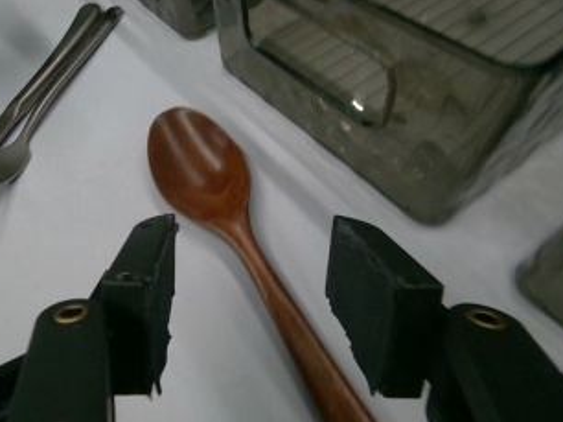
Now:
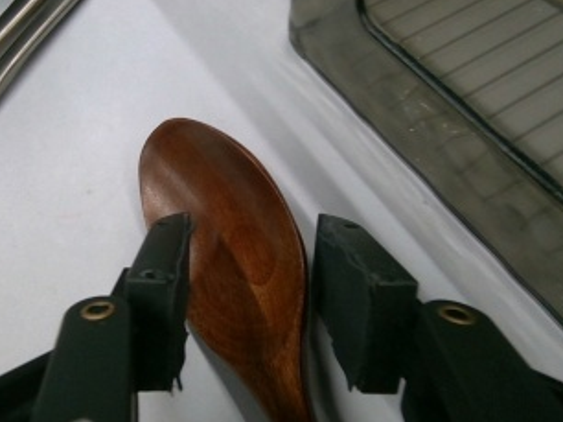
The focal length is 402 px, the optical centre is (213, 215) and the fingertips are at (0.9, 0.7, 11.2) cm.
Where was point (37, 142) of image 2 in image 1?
[68, 142]
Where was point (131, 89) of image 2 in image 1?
[125, 106]
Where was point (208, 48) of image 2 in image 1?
[173, 77]
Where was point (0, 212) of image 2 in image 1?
[48, 182]
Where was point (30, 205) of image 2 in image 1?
[66, 176]
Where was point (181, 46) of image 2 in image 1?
[155, 78]
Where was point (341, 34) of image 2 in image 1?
[247, 56]
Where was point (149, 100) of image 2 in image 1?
[138, 112]
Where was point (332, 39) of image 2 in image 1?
[246, 62]
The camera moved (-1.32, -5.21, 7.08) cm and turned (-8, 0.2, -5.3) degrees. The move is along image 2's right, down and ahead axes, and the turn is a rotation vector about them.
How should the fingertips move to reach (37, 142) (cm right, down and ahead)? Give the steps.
Match in image 1: (68, 142)
Lens distortion: small
With the camera's turn undone = (68, 142) rotated by (8, -0.2, 5.3) degrees = (71, 68)
Parallax in y = 68 − 142 = -74 px
Pixels from centre = 68 − 215 = -147 px
Depth = (focal length × move down − pixels from centre × move ahead) / parallax = (402 × (-5.21) − (-147) × 7.08) / (-74) = (-2094.42 − (-1040.76)) / (-74) = -1053.66 / (-74) = 14.2 cm
Right of the camera = (x − centre x) × depth / focal length = (37 − 213) × 14.2 / 402 = -6.2 cm
Down from the camera = (y − centre y) × depth / focal length = (142 − 215) × 14.2 / 402 = -2.6 cm
From the fingertips = (right, down, depth) − fingertips = (-6.2, -2.6, 14.2) − (0.9, 0.7, 11.2) = (-7.1, -3.3, 3.0) cm
Between the fingers? no
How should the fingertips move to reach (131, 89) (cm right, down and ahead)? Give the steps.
Match in image 1: (125, 106)
Lens distortion: small
With the camera's turn undone = (125, 106) rotated by (8, -0.2, 5.3) degrees = (133, 35)
Parallax in y = 35 − 89 = -54 px
Pixels from centre = 35 − 215 = -180 px
Depth = (focal length × move down − pixels from centre × move ahead) / parallax = (402 × (-5.21) − (-180) × 7.08) / (-54) = (-2094.42 − (-1274.4)) / (-54) = -820.02 / (-54) = 15.2 cm
Right of the camera = (x − centre x) × depth / focal length = (131 − 213) × 15.2 / 402 = -3.1 cm
Down from the camera = (y − centre y) × depth / focal length = (89 − 215) × 15.2 / 402 = -4.8 cm
From the fingertips = (right, down, depth) − fingertips = (-3.1, -4.8, 15.2) − (0.9, 0.7, 11.2) = (-4.0, -5.5, 4.0) cm
Between the fingers? no
